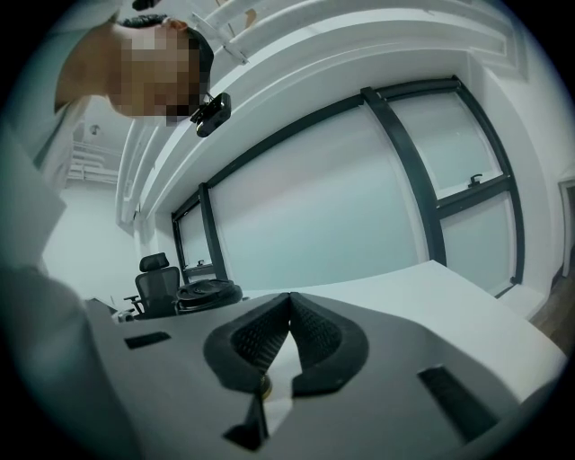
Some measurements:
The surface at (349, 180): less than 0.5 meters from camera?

nope

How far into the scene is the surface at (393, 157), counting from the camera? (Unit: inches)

about 26.5 inches

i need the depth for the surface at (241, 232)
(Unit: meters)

about 1.194 meters

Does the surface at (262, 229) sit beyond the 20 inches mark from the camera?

yep

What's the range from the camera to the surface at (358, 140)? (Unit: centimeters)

about 76.1 centimeters

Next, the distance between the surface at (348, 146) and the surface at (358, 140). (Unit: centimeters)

about 8.7 centimeters

